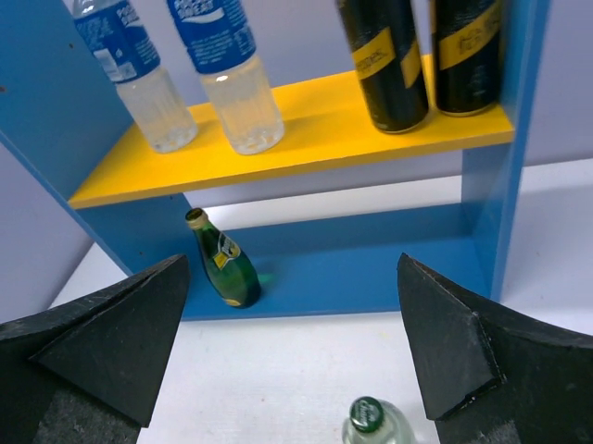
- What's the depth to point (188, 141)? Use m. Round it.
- 0.46 m.
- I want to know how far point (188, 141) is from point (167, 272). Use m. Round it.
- 0.36 m.
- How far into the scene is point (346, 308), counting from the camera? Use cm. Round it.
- 54 cm.
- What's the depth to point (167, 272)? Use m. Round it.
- 0.13 m.
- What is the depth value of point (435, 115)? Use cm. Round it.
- 36 cm.
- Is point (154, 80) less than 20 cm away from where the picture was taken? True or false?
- False.
